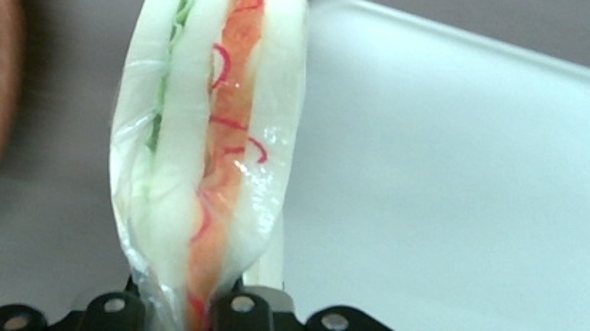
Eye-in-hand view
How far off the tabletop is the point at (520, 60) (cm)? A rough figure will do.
0 centimetres
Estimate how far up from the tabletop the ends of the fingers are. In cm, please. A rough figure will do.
15 centimetres
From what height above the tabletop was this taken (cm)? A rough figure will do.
30 centimetres
